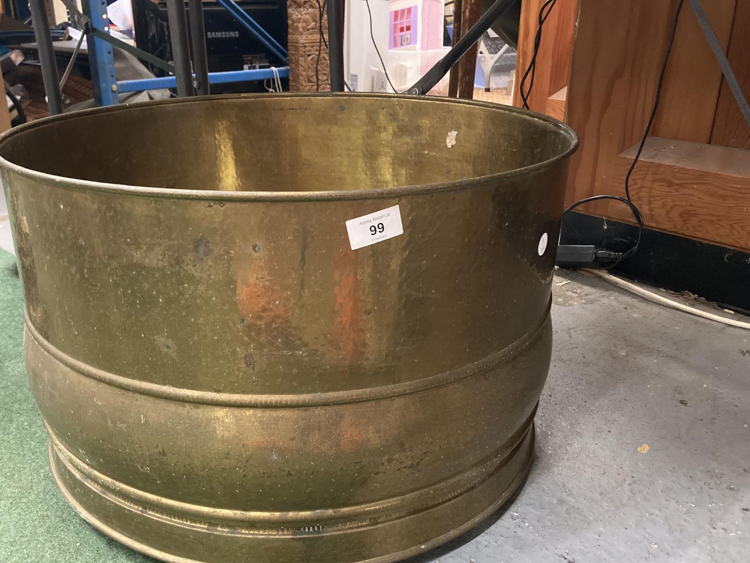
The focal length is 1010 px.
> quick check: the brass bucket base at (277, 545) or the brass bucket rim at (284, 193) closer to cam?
The brass bucket rim
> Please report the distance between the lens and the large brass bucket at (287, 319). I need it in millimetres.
About 810 millimetres
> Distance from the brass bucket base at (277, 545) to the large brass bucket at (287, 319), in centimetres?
About 21.8 centimetres
